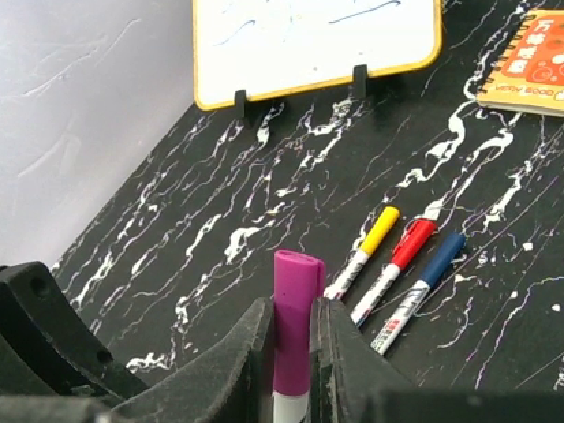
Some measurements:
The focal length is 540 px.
> What's the range from the camera to the surface at [396, 135]?
47.0 cm.
> What's the range from the camera to the purple cap at [297, 284]?
14.1 cm.
> What's the range from the camera to the surface at [260, 79]?
57.8 cm.
> What's the range from the camera to the surface at [434, 32]?
46.3 cm.
> What's the range from the camera to the surface at [53, 18]?
63.2 cm.
> What's the range from the camera to the surface at [421, 23]?
47.0 cm.
> What is the distance between the camera and the surface at [388, 171]?
45.0 cm.
